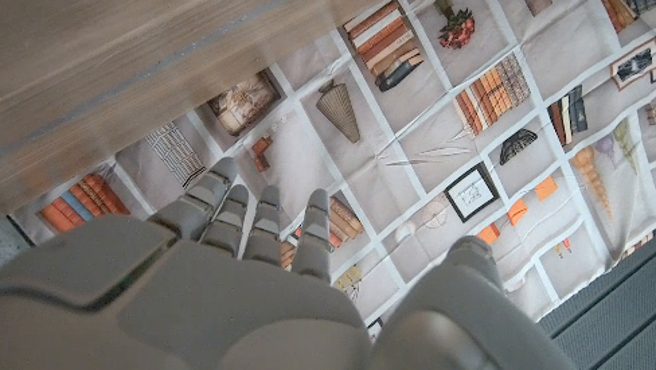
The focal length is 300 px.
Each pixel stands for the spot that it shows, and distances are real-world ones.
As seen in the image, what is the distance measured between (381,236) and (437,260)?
6.29 inches

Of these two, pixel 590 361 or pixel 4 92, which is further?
pixel 590 361

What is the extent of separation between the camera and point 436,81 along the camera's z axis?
0.710m

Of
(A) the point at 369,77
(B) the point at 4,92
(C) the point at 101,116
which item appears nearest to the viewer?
(B) the point at 4,92

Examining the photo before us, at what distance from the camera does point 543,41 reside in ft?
2.484

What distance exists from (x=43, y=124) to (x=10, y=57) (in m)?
0.134

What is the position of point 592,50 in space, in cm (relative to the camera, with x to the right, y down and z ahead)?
(63.4, -30.0, 78.2)

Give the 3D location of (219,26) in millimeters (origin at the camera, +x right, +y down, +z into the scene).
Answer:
(-124, -166, 331)

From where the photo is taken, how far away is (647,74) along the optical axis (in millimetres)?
821

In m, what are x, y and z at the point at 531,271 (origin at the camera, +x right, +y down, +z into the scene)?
(0.523, 0.207, 0.817)

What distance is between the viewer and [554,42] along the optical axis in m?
0.763

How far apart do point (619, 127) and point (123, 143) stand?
1154 mm

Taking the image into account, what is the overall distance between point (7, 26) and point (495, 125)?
0.833 m

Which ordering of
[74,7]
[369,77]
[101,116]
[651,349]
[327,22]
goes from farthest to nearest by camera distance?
[651,349], [369,77], [327,22], [101,116], [74,7]

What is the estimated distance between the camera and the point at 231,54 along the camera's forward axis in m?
0.429

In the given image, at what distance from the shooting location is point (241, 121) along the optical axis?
610mm

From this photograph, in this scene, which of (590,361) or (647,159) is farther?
(590,361)

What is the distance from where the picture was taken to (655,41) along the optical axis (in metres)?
0.812

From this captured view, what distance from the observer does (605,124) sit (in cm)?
81.7

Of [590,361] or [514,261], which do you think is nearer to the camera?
[514,261]

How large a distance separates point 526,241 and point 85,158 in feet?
3.230

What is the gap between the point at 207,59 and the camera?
1.299ft

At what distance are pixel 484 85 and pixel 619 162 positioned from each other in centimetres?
43.0
